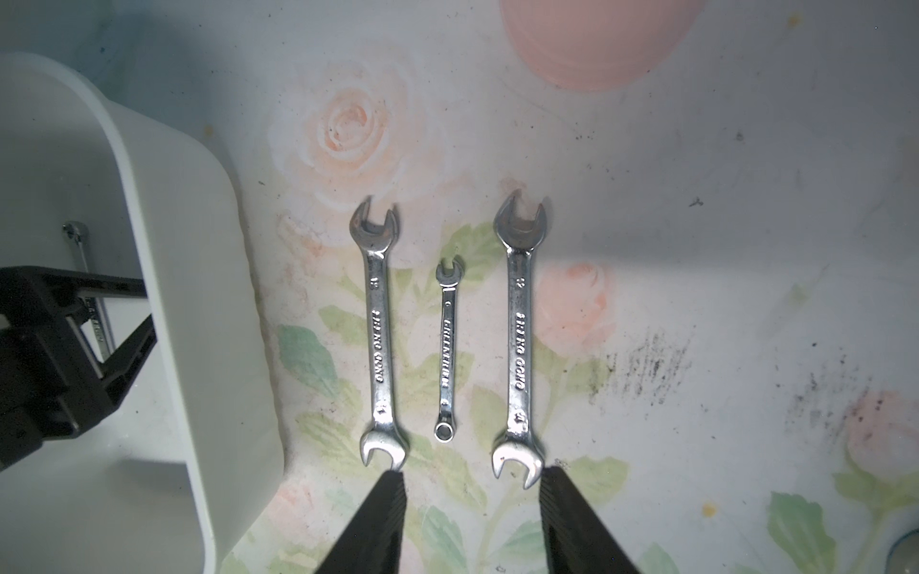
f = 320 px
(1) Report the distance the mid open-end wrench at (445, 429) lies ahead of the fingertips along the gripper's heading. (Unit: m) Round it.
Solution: Roughly 0.08 m.
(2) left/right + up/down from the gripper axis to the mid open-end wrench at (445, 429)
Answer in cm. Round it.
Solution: It's 1 cm to the left and 6 cm down.
